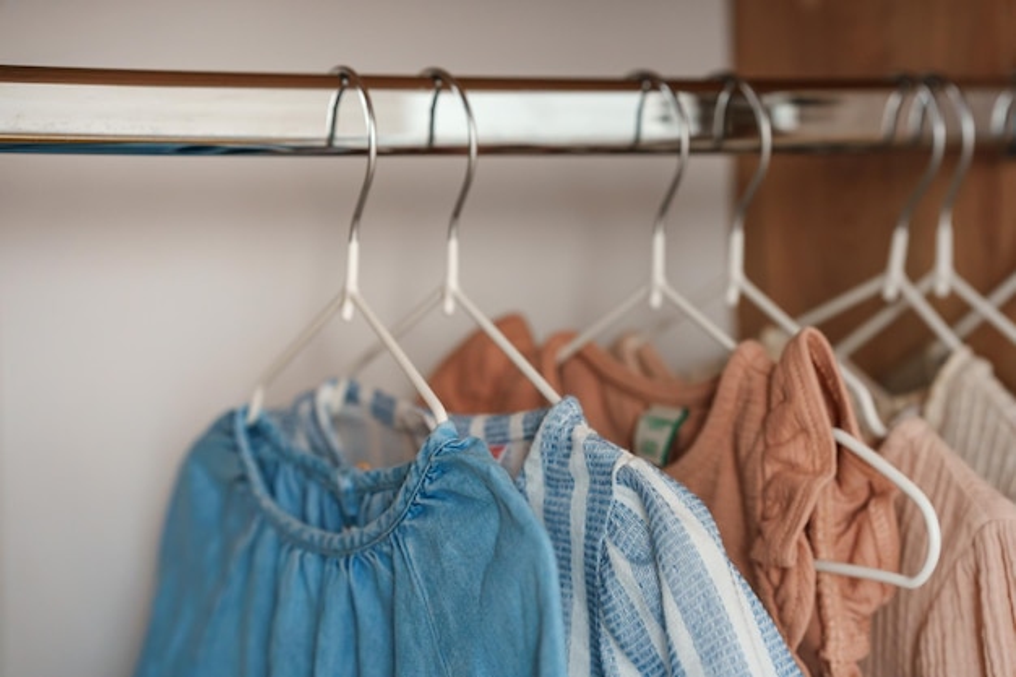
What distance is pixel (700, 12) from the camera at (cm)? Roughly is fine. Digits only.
111
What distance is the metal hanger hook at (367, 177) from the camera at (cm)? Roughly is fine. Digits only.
79
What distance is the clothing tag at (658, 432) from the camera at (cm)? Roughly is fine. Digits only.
87
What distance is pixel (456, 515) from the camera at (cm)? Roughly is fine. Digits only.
74
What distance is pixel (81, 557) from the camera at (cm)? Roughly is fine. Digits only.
97
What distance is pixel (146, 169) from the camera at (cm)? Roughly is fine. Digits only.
95
